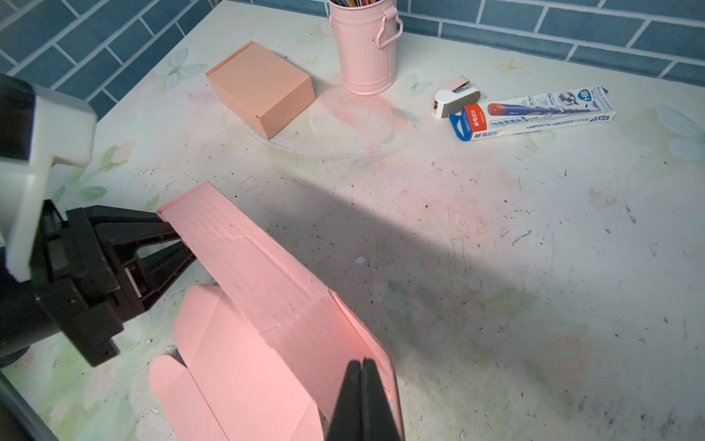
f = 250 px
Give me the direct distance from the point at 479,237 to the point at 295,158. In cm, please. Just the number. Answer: 27.5
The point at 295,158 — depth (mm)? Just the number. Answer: 376
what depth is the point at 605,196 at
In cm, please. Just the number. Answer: 29.7
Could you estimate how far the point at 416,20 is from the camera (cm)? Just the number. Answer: 47.3
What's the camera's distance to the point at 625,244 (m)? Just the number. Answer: 0.274
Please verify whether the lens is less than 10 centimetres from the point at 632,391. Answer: Nope
